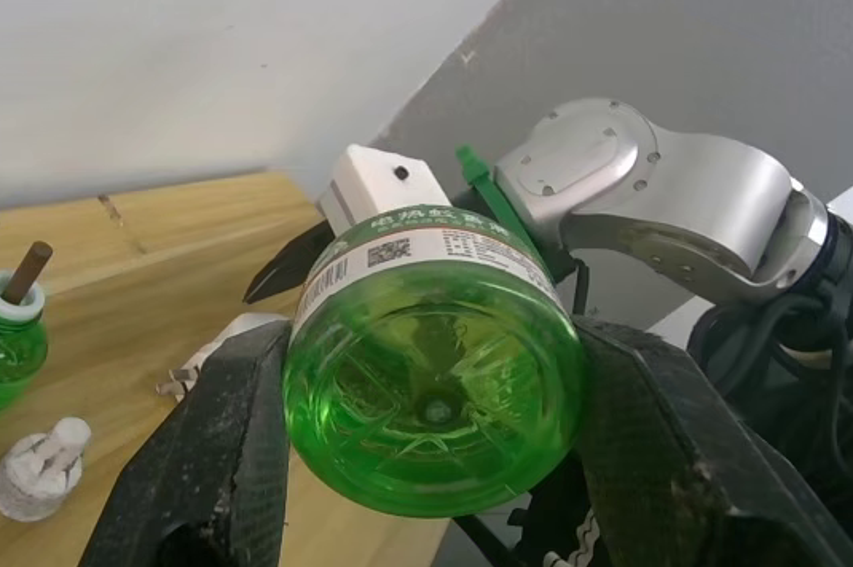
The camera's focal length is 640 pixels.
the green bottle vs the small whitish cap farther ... small whitish cap
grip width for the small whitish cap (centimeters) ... 2.6
